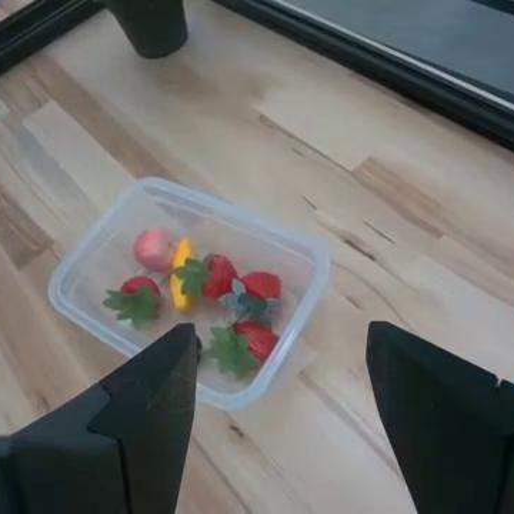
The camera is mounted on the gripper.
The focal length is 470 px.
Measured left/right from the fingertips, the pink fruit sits 7.5 cm to the left.
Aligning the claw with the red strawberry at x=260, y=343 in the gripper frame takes 0.3 cm to the right and 9.9 cm down.
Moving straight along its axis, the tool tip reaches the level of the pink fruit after 23.5 cm.
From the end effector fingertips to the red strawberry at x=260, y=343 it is 19.2 cm.
